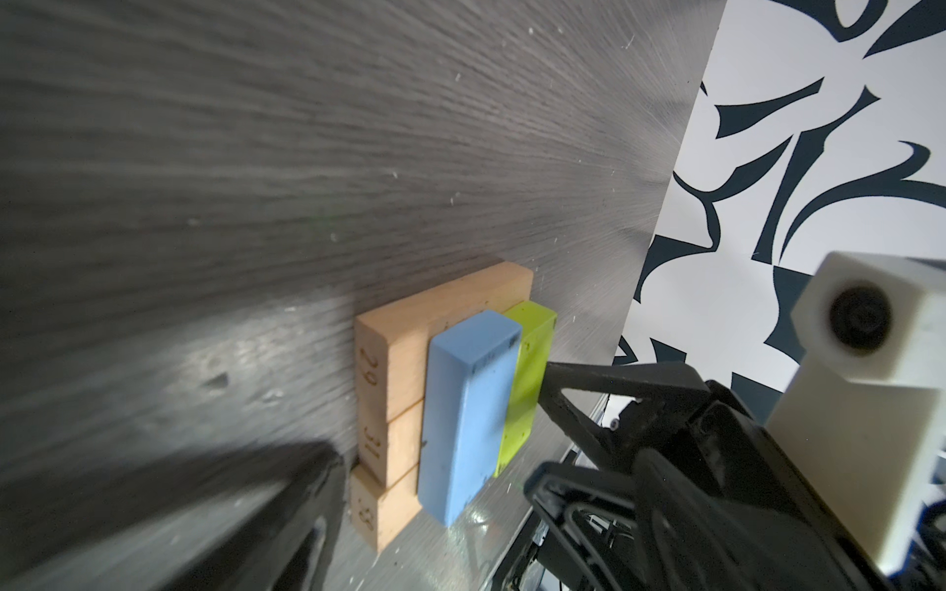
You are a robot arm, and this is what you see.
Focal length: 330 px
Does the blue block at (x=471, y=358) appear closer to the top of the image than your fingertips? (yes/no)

yes

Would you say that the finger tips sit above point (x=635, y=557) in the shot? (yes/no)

yes

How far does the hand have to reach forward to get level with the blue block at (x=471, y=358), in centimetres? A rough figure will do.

1

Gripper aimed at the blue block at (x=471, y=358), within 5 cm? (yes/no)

yes

